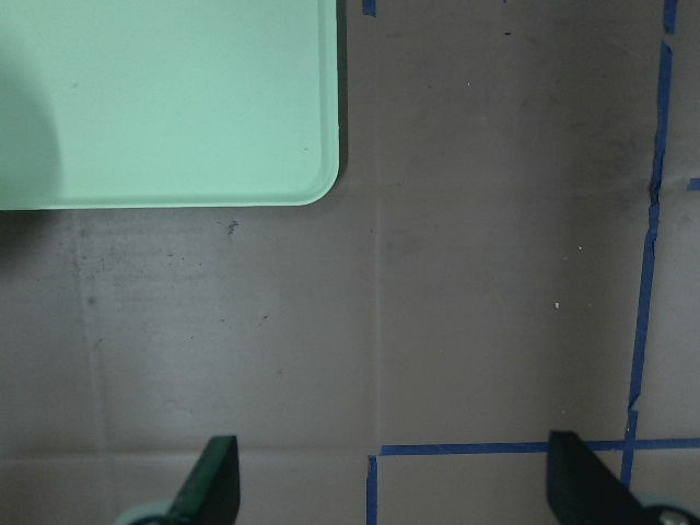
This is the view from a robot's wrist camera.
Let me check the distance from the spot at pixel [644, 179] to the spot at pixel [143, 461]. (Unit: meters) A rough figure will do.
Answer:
0.50 meters
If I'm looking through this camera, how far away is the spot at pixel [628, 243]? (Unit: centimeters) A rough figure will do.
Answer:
43 centimeters
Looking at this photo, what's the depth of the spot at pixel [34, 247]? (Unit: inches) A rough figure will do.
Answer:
17 inches
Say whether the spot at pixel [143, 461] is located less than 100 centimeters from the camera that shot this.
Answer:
Yes
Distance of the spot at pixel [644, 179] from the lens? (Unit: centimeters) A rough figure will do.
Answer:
42 centimeters
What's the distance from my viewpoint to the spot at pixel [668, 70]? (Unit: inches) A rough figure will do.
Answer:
16 inches
